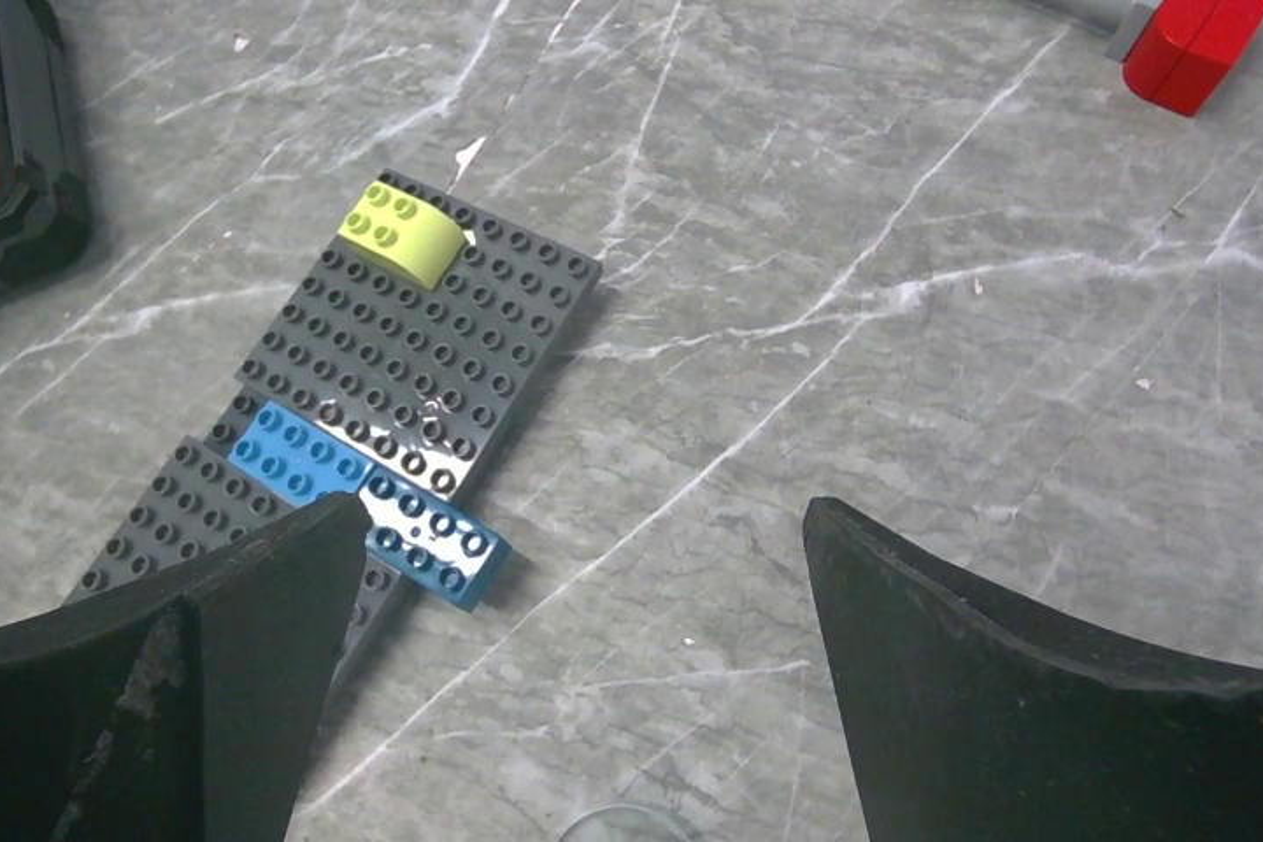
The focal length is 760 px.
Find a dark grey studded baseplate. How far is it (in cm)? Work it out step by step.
Pixel: (397, 360)
Opposite edges: (351, 443), (485, 211)
Size in the image = √((485 - 351)² + (443 - 211)²) = 268 px
True size ≈ 12.5 cm
Depth = focal length × true size / size in the image = 760 × 12.5 / 268 = 35.4 cm
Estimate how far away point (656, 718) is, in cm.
29.8
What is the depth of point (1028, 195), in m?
0.35
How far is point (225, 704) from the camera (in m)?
0.10
